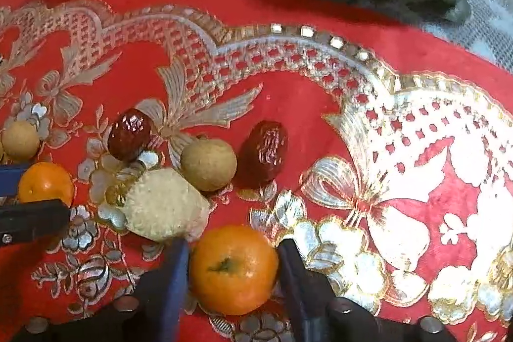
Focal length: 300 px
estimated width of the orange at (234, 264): 31 millimeters
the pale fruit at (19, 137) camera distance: 158 millimeters
